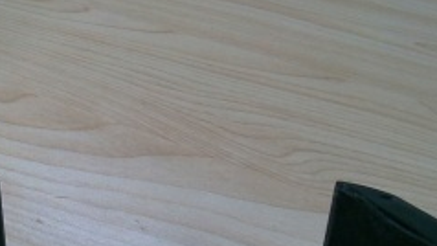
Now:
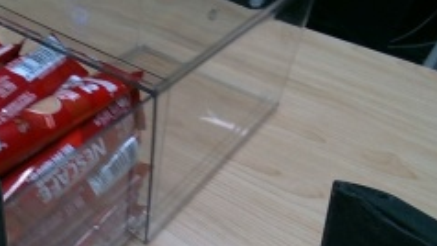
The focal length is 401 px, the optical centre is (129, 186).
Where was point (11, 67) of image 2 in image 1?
out of view
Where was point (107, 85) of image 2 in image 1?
out of view
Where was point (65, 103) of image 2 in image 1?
out of view
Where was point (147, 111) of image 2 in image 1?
out of view
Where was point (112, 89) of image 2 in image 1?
out of view
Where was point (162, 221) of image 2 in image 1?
out of view
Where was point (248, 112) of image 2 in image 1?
out of view
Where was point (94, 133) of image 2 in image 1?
out of view
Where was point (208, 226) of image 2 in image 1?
out of view
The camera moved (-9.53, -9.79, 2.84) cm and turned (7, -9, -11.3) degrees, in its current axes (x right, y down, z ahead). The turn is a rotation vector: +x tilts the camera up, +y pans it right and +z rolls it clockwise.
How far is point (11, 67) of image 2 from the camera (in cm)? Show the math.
Same point in image 1: out of view, so can't triangulate
Depth ≈ 18.6 cm
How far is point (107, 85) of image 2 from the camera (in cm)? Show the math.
Same point in image 1: out of view, so can't triangulate
Depth ≈ 17.2 cm
